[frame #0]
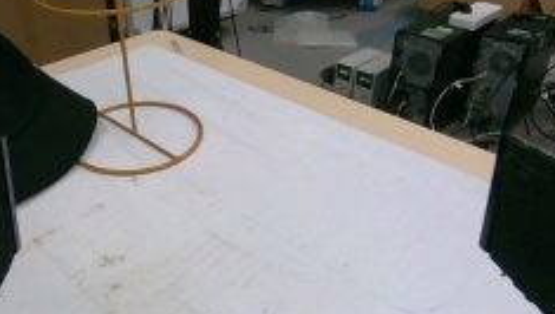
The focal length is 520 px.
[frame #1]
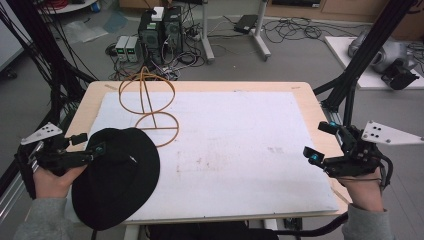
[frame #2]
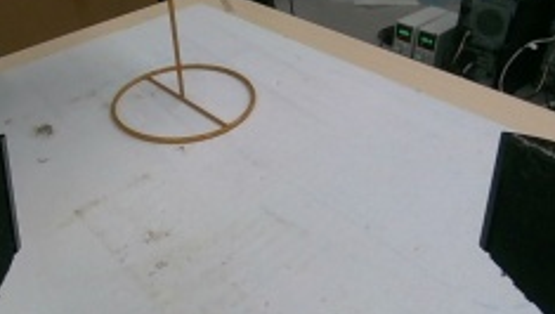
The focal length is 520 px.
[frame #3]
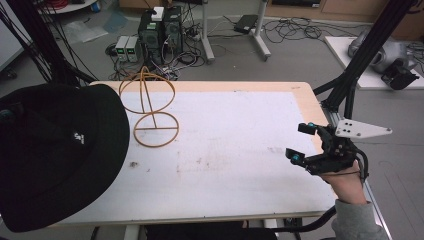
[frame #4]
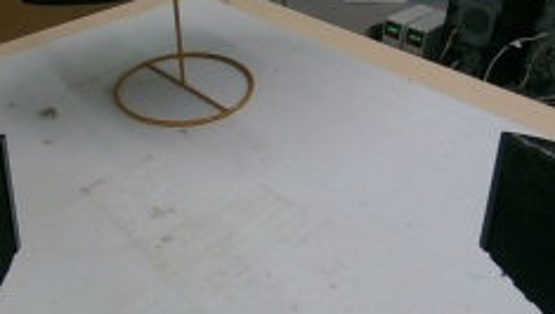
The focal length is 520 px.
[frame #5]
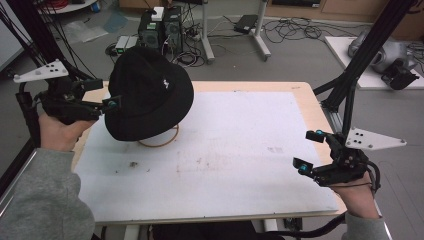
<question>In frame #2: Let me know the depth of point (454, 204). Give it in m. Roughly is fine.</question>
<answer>About 0.4 m from the camera.</answer>
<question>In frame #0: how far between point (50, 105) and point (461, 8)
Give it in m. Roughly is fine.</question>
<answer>1.6 m or so.</answer>
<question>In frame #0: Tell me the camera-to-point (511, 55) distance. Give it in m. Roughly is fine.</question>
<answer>Around 1.8 m.</answer>
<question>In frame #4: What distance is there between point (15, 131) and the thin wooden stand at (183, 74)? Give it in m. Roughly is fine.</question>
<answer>They're about 0.2 m apart.</answer>
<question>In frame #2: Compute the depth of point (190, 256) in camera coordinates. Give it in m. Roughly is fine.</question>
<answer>Close to 0.4 m.</answer>
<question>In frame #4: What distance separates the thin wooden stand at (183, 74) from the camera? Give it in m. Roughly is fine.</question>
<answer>Approximately 0.6 m.</answer>
